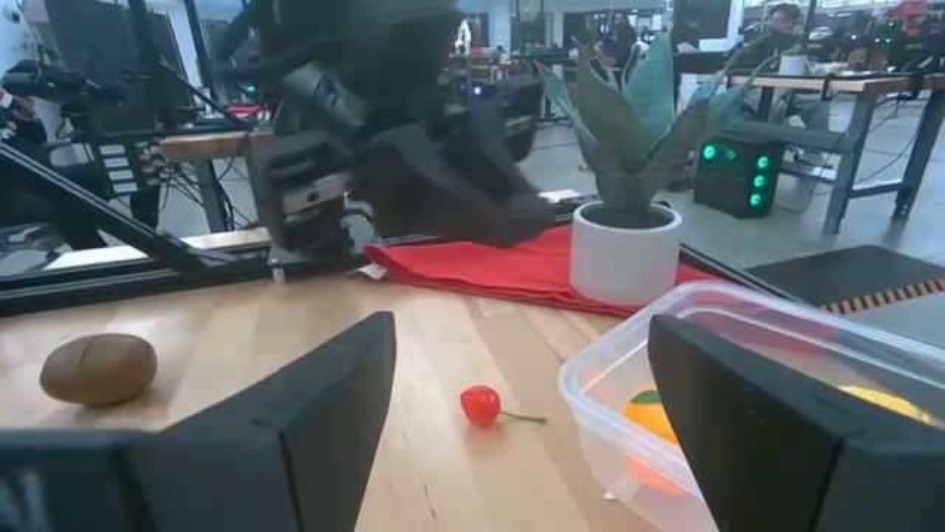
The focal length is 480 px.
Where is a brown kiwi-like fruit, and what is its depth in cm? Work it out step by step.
Pixel: (99, 368)
Edge pixels: (98, 334), (98, 405)
Apparent size = 405 - 334 = 71 px
Actual size ~ 4.9 cm
Distance = focal length * actual size / apparent size = 480 * 4.9 / 71 = 33.1 cm
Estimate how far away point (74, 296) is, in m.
0.491
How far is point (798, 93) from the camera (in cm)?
303.6
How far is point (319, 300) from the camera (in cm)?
48.1
